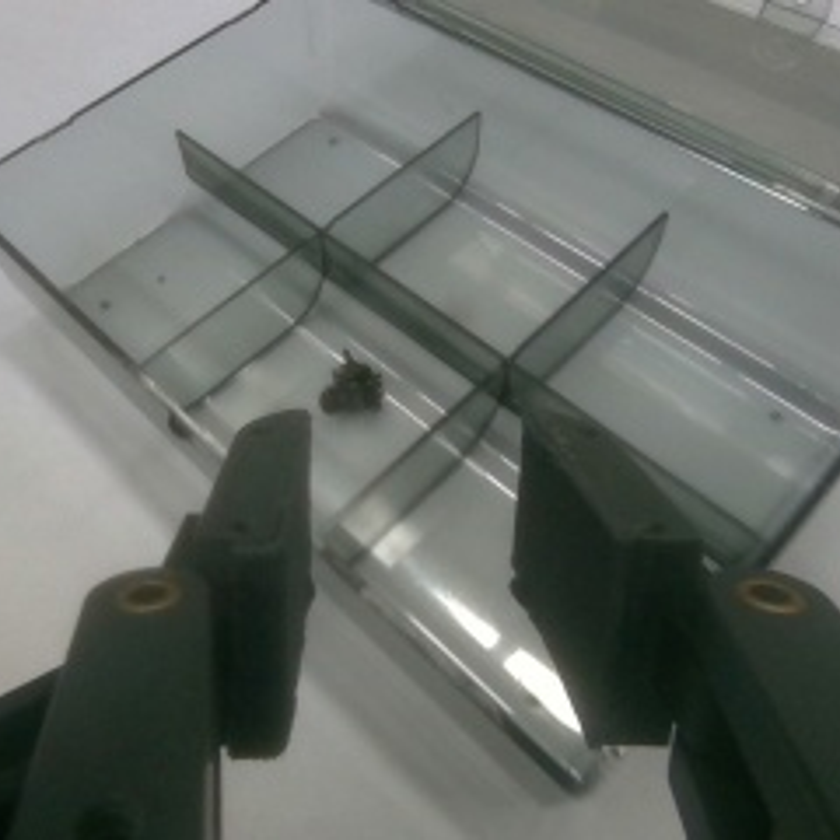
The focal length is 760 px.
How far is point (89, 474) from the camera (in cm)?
19.0
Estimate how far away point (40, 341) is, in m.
0.214
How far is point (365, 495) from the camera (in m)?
0.153
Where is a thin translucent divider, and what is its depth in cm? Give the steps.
Pixel: (271, 306)
Edge pixels: (158, 391), (320, 269)
Size in pixels = √((320 − 158)² + (391 − 269)²) = 203 px
Actual size ≈ 5.2 cm
Depth = focal length × actual size / size in pixels = 760 × 5.2 / 203 = 19.5 cm
